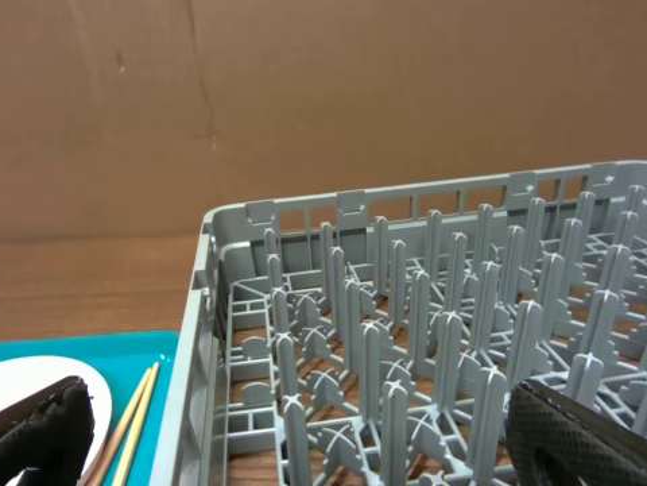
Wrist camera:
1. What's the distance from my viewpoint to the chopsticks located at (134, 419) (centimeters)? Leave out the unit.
32.0
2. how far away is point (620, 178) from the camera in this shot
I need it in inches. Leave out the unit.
19.4
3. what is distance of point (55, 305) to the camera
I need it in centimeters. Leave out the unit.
48.0
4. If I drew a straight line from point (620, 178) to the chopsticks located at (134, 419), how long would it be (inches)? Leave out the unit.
21.1
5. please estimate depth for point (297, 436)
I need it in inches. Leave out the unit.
8.9
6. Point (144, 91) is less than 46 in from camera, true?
yes
